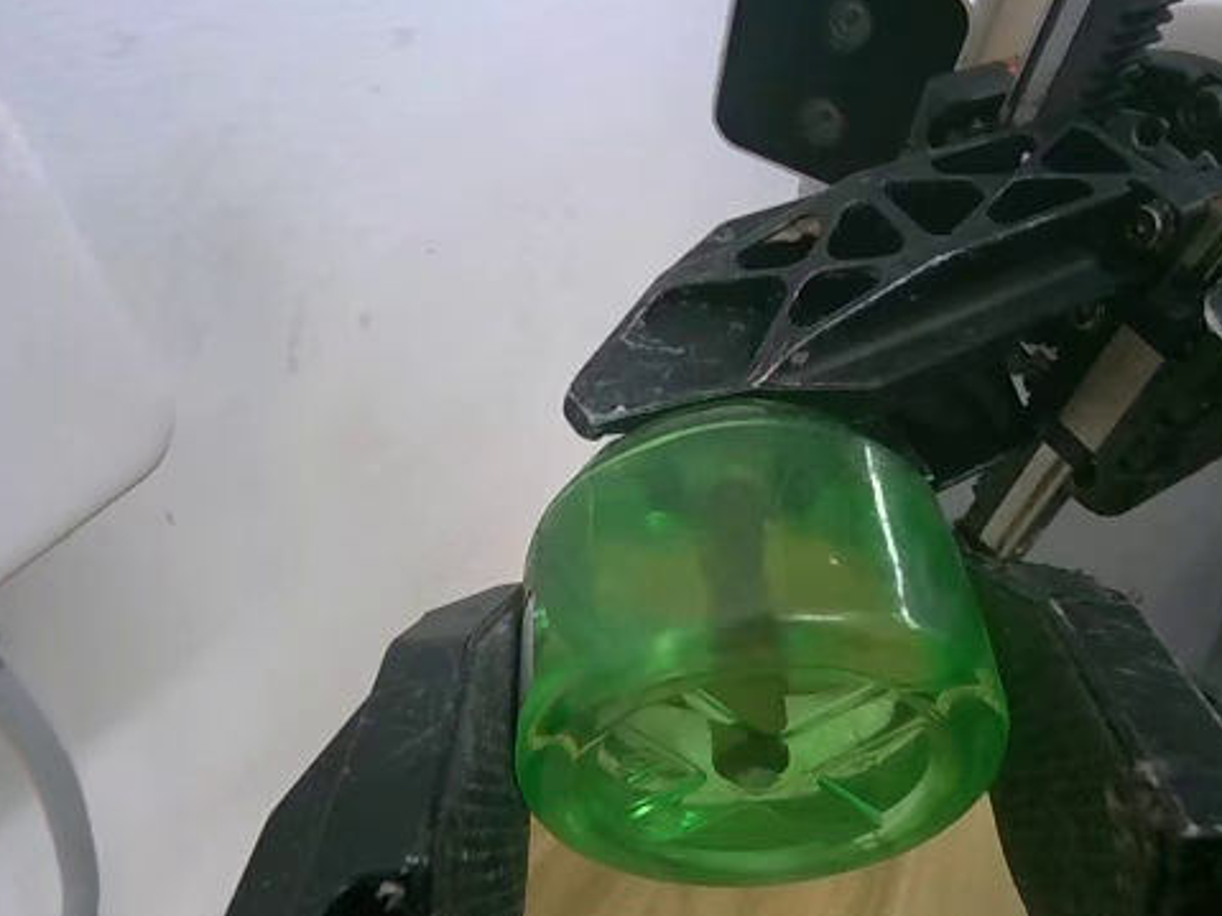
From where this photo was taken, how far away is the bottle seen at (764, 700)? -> The photo places the bottle seen at (764, 700) at a depth of 8.1 cm.
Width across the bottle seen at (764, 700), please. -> The physical width of the bottle seen at (764, 700) comes out to 3.8 cm.
